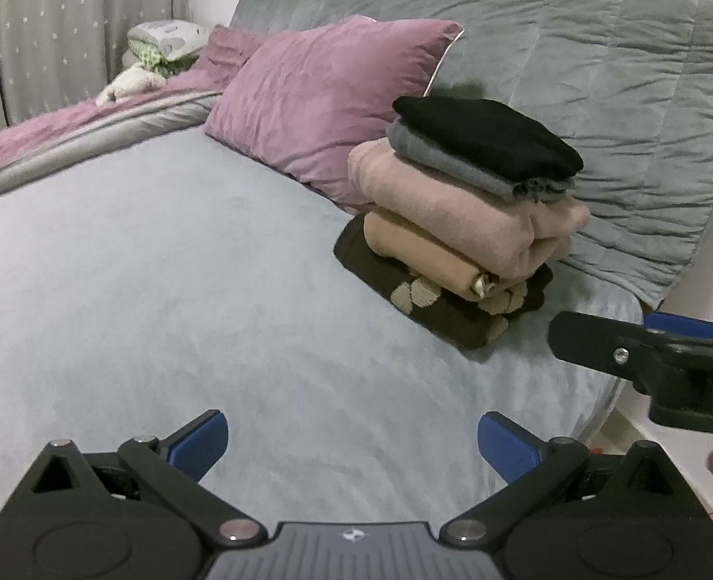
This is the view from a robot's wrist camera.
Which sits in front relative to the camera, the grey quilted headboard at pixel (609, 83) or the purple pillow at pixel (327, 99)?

grey quilted headboard

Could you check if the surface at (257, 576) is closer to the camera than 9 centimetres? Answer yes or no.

Yes.

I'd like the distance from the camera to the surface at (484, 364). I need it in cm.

44.3

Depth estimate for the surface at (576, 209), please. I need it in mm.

418

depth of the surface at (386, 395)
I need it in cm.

40.0

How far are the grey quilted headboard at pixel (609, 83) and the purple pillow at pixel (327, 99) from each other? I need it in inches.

19.3

